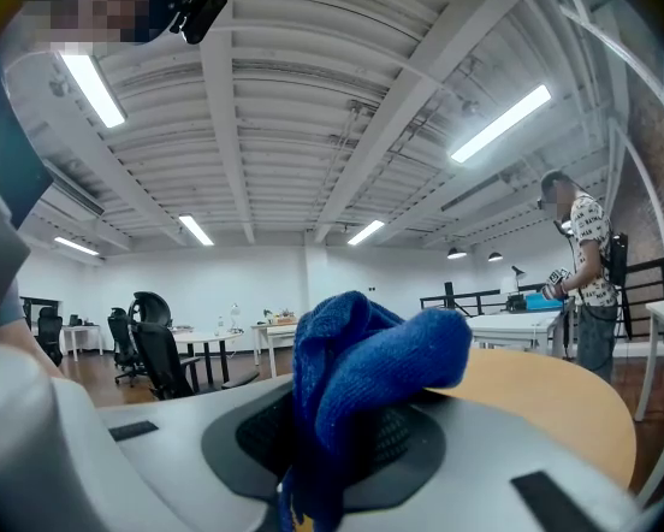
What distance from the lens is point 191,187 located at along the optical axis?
229.4 centimetres

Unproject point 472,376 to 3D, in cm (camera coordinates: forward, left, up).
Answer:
(49.1, -51.0, -38.8)

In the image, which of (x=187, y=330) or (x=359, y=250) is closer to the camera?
(x=187, y=330)

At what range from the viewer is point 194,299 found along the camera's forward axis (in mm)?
3261

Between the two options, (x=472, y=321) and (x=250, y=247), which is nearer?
(x=472, y=321)

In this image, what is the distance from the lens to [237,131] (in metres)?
1.604

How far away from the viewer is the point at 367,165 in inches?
79.52

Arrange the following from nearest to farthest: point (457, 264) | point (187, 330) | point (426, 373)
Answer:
point (426, 373)
point (187, 330)
point (457, 264)

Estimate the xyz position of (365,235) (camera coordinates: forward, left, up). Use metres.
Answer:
(3.608, -0.663, 0.620)

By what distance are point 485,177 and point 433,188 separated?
3.126 ft

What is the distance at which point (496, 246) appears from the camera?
12.576 ft

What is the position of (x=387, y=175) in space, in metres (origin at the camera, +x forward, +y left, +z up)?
(2.639, -0.867, 1.423)

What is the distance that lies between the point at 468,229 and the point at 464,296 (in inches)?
93.29

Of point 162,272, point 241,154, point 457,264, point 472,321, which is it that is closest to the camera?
point 472,321

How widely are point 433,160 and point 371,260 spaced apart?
2.731 meters

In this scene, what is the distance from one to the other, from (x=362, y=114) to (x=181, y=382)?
8.428 ft

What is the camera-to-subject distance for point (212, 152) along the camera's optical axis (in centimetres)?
181.1

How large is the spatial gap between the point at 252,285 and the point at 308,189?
2.305 m

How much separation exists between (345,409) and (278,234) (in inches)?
169.46

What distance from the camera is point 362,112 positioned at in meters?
1.594

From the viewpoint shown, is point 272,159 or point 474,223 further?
point 474,223

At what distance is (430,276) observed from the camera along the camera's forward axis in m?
4.756

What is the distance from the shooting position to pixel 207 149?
1755 millimetres
